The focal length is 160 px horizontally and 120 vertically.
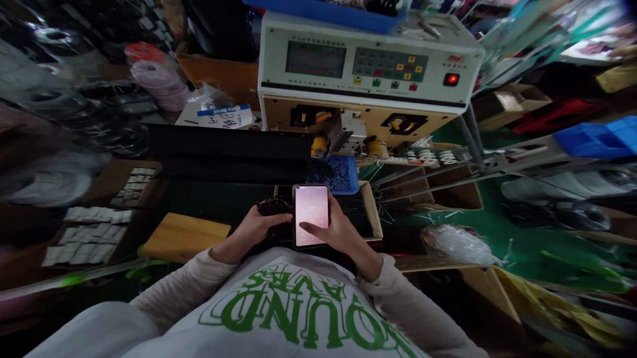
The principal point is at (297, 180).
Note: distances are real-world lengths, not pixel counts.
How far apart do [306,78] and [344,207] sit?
64.5 centimetres

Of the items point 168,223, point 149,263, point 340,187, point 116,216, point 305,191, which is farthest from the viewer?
point 116,216

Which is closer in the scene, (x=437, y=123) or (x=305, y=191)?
(x=305, y=191)

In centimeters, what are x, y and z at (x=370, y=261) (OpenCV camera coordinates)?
(11.5, 16.9, 24.6)

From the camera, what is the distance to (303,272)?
0.704 feet

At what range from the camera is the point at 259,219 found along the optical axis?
27.0 centimetres

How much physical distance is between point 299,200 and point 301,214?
0.121 ft

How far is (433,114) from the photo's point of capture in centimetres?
34.5

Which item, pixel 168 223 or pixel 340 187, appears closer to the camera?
pixel 340 187

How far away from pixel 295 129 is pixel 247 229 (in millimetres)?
335

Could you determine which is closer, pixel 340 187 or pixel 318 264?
pixel 318 264

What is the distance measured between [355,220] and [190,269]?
65.0 cm

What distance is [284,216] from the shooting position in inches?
10.94

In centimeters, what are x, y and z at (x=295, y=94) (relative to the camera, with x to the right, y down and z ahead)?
(-0.5, -23.1, 31.5)

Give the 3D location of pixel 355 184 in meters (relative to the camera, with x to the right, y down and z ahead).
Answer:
(0.197, 0.018, 0.535)

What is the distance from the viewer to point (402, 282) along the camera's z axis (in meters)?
0.241

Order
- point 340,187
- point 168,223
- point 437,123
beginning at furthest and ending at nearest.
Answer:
point 168,223
point 340,187
point 437,123

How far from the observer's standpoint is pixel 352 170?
1.836 feet

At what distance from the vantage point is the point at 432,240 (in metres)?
1.090

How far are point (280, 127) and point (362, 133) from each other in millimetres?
205

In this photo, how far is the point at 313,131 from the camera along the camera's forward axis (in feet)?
1.377

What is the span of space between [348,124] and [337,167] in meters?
0.280

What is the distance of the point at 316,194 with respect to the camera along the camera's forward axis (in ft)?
1.032
